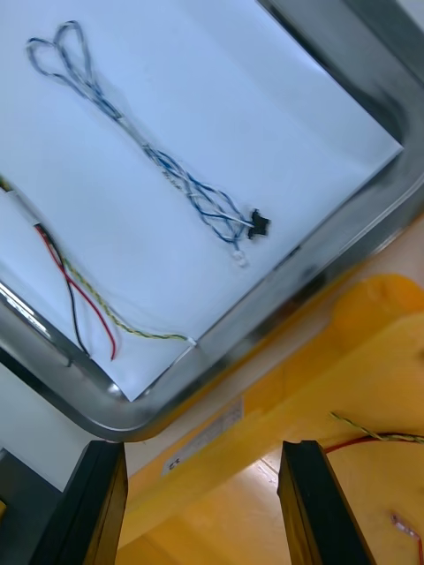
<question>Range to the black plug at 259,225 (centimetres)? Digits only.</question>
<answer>18.6</answer>
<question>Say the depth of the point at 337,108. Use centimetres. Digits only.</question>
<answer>16.3</answer>
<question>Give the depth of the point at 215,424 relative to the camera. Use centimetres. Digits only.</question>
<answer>19.9</answer>
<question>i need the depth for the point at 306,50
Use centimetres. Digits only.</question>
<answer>15.7</answer>
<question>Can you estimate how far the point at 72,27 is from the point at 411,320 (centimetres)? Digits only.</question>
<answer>20.2</answer>
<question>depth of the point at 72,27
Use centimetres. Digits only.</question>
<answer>16.9</answer>
